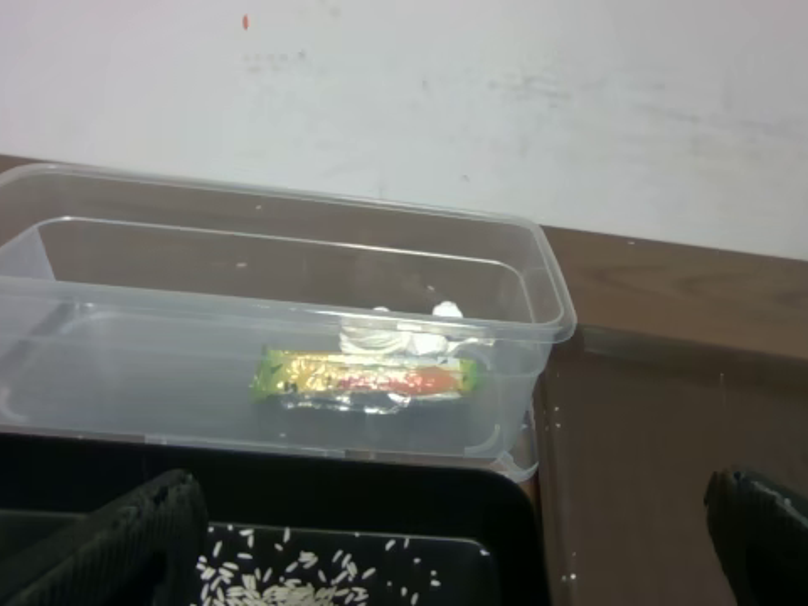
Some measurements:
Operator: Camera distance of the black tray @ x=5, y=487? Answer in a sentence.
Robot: I'd say 0.247 m.
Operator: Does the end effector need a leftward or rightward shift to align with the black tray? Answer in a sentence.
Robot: It's left for the black tray.
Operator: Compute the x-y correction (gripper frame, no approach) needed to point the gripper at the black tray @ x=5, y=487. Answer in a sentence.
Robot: It's 0.205 m to the left and 0.112 m down.
